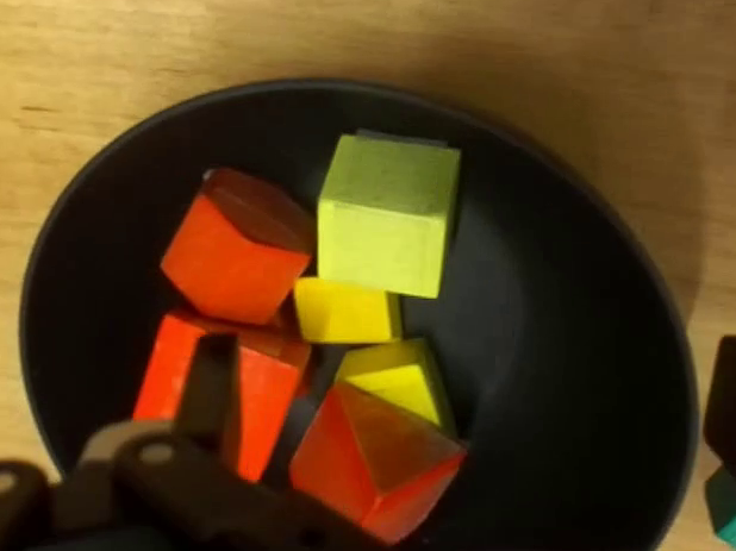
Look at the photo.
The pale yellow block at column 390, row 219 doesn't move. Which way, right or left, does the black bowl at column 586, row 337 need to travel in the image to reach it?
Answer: Left
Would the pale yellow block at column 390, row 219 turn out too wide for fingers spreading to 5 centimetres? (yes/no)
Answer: No
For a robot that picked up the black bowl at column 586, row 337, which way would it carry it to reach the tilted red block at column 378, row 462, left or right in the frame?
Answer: Left
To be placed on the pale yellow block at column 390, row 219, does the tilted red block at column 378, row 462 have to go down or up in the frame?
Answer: Up
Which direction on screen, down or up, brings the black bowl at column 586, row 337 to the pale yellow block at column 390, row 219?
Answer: Up
